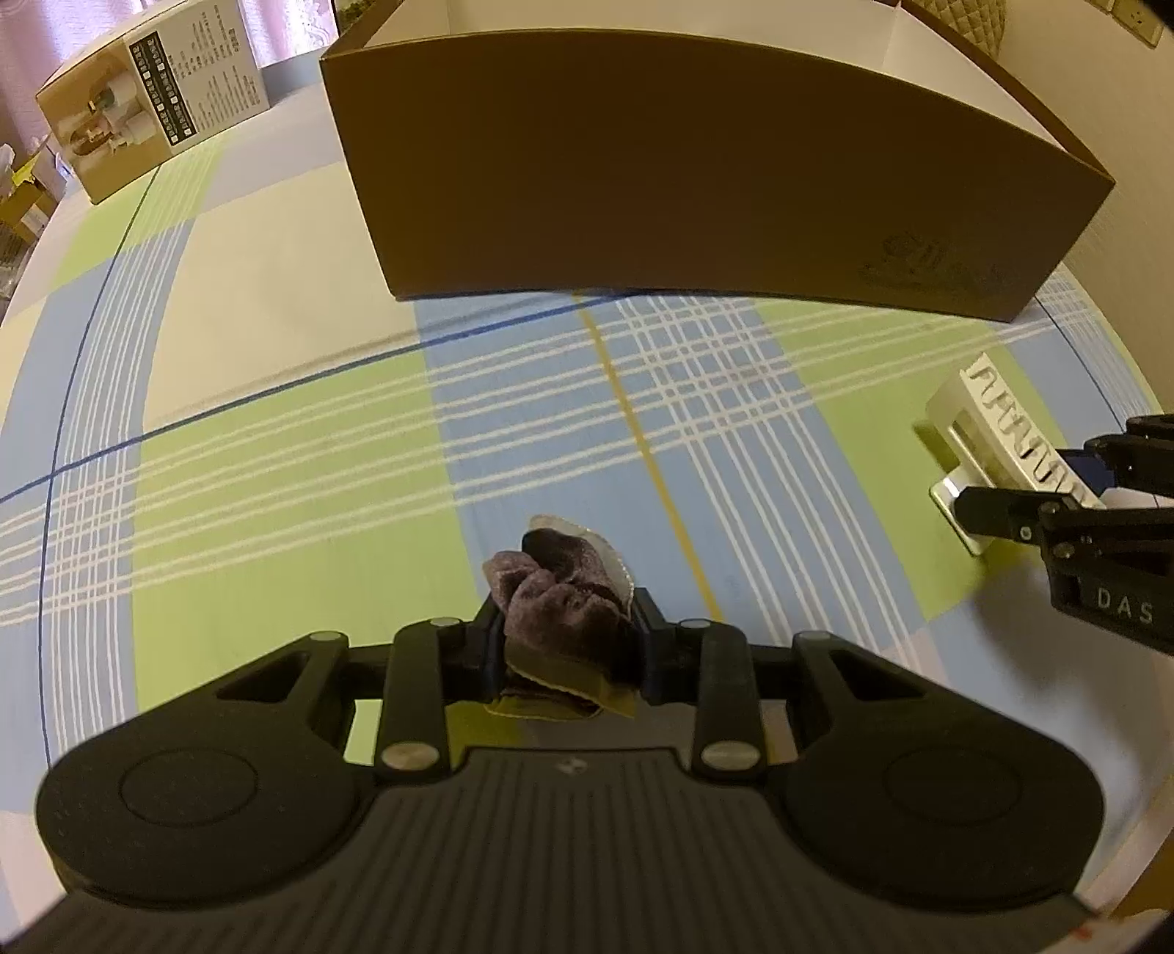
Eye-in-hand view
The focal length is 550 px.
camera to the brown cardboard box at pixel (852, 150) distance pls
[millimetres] Estimated at 156 millimeters.
